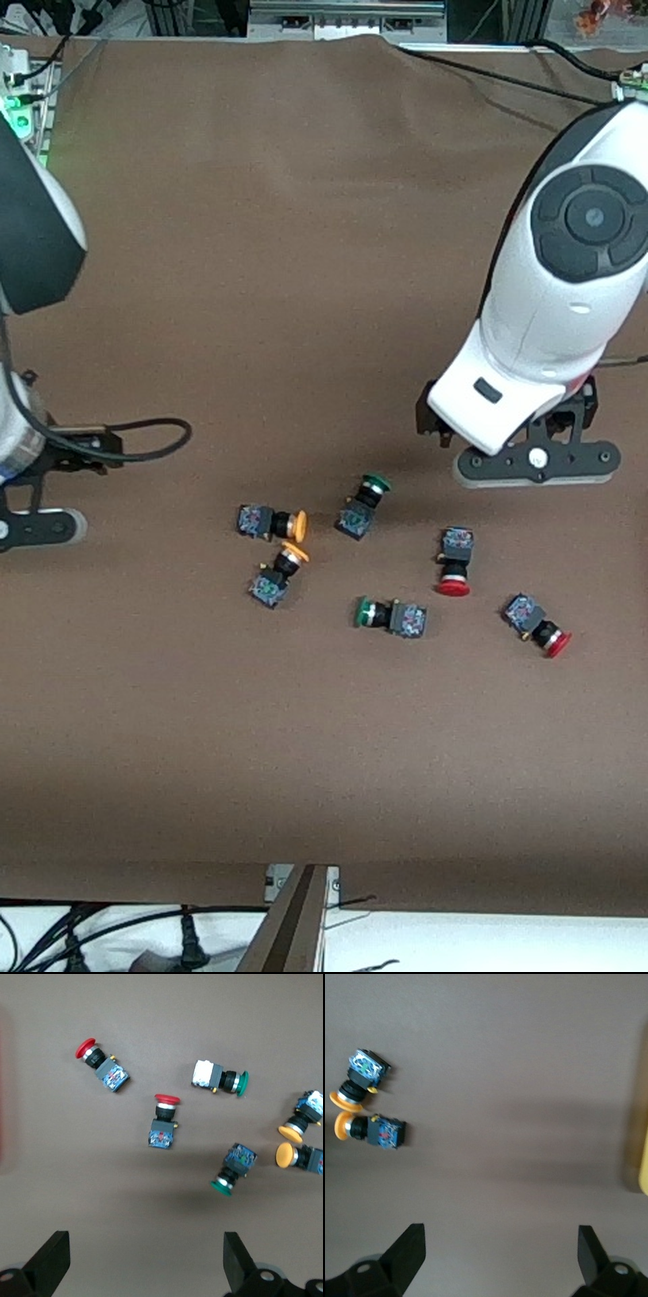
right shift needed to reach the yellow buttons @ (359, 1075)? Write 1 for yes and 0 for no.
0

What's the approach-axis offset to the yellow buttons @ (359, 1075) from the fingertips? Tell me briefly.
Around 170 millimeters to go.

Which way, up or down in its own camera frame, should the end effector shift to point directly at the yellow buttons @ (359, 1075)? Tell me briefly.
Should be up.

